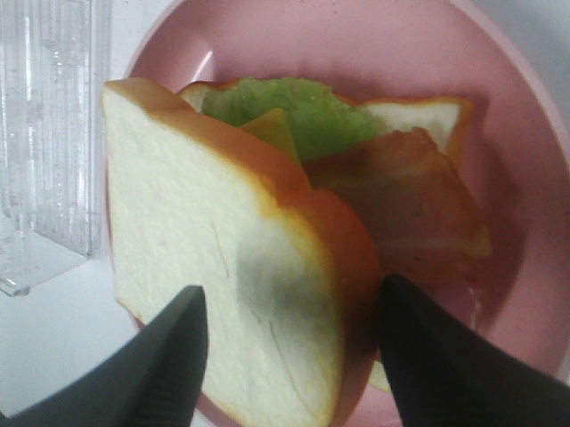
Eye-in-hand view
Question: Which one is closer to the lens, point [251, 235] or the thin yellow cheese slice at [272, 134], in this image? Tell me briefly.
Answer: Point [251, 235] sits closer.

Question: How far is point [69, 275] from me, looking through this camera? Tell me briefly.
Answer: Point [69, 275] sits about 31.5 centimeters away.

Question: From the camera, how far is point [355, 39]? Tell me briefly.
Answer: It's 16.5 centimeters away.

